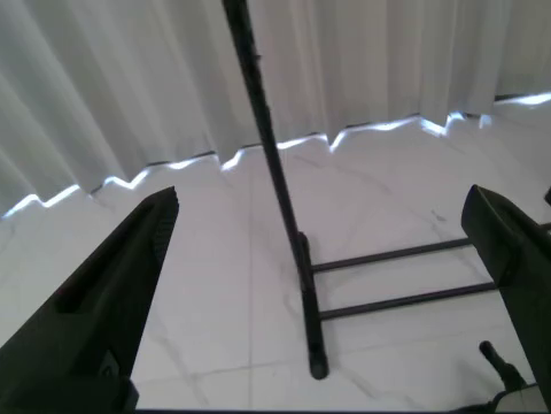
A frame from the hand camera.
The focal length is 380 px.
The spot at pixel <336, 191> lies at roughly 4.0 ft from the camera.
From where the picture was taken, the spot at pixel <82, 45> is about 3.8 ft away.
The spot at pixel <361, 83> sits 4.4 ft from the camera.
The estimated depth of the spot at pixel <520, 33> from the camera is 4.0 ft.
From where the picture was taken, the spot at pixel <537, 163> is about 3.7 ft away.
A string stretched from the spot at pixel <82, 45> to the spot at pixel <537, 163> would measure 4.8 ft.
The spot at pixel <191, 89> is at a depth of 4.1 ft.
